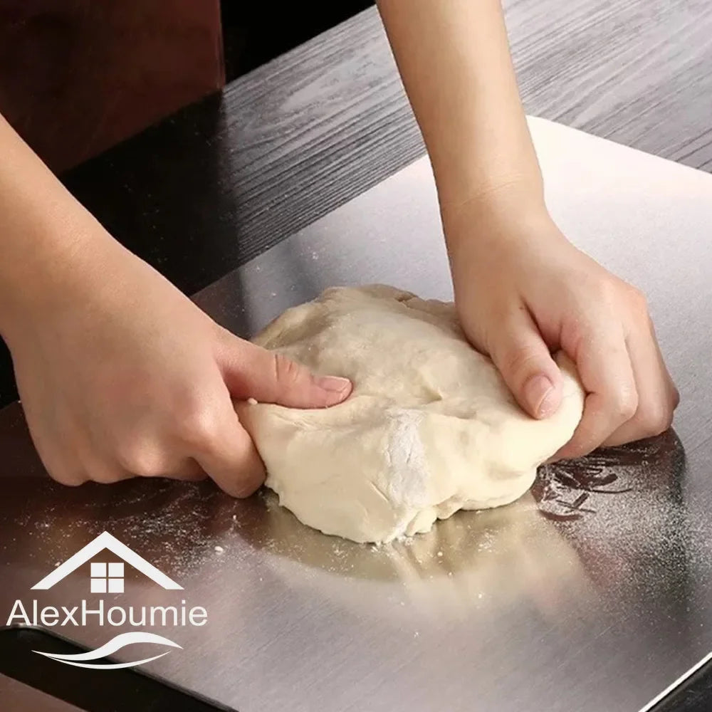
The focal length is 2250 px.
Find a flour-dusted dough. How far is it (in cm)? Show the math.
Location: (398, 419)
Edges: (247, 405), (557, 448)
Apparent size = √((557 - 247)² + (448 - 405)²) = 313 px
Real size ≈ 18.0 cm
Depth = focal length · real size / apparent size = 2250 · 18.0 / 313 = 129.4 cm
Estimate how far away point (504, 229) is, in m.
1.37
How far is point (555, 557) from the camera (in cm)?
127.1
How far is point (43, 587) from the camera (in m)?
1.28
